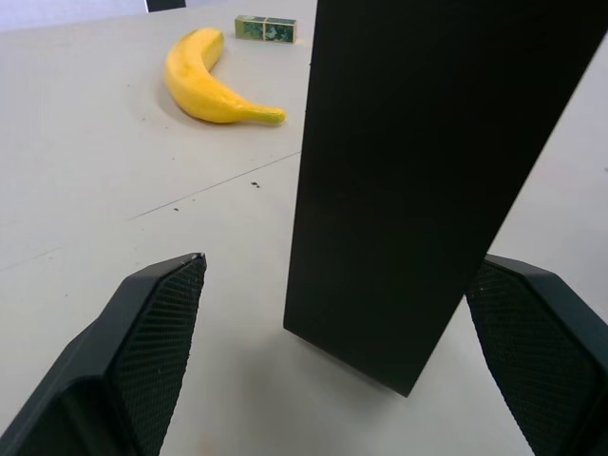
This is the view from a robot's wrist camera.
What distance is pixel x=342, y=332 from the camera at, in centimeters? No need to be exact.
13
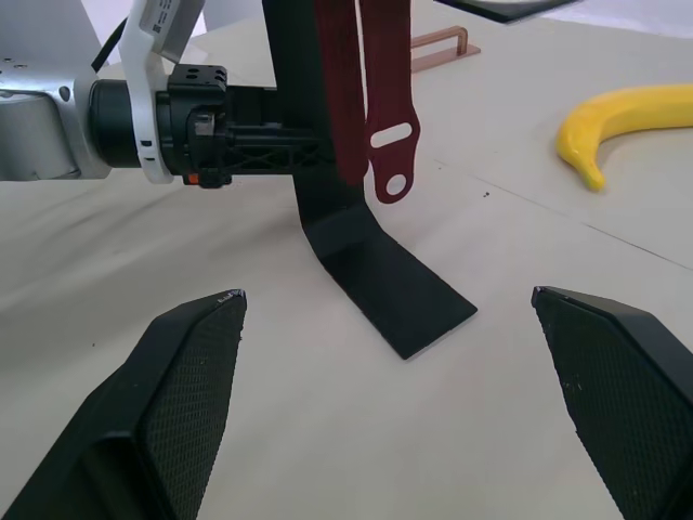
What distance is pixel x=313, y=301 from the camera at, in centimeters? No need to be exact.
27
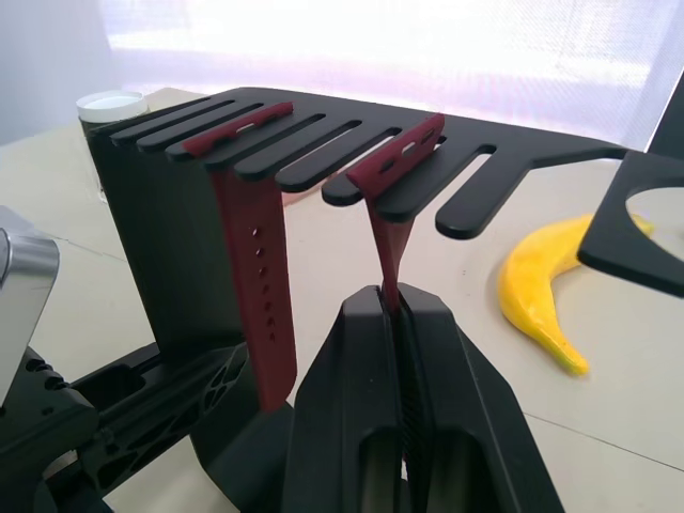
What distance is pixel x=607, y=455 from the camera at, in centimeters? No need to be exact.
23
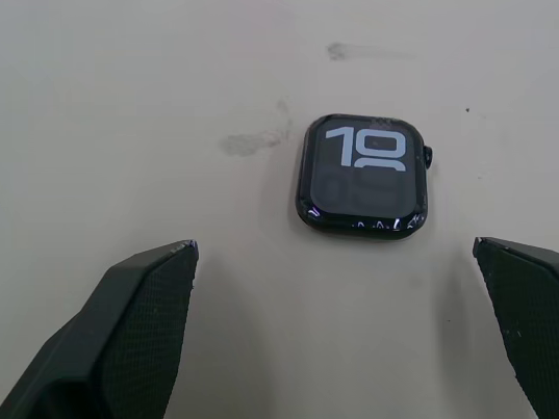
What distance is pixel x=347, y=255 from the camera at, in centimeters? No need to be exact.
12
